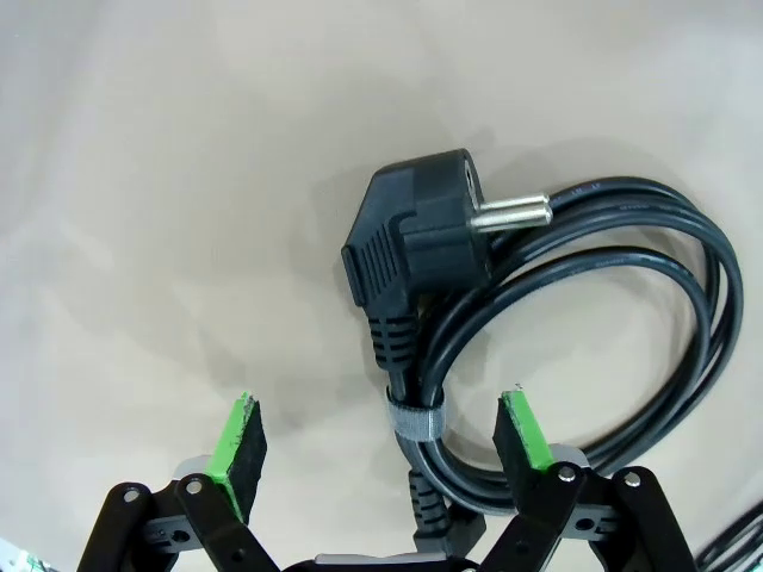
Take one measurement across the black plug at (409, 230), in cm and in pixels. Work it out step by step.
Physical size ≈ 3.6 cm
Opposite edges: (367, 190), (469, 288)
Size in pixels = √((469 − 367)² + (288 − 190)²) = 141 px
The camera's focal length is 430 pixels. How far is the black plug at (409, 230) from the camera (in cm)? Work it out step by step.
Distance = focal length × physical size / size in pixels = 430 × 3.6 / 141 = 11.0 cm
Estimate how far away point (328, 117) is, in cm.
11.5
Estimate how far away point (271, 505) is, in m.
0.179
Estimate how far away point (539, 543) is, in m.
0.074
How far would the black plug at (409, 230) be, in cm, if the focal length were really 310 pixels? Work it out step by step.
Distance = focal length × physical size / size in pixels = 310 × 3.6 / 141 = 7.9 cm
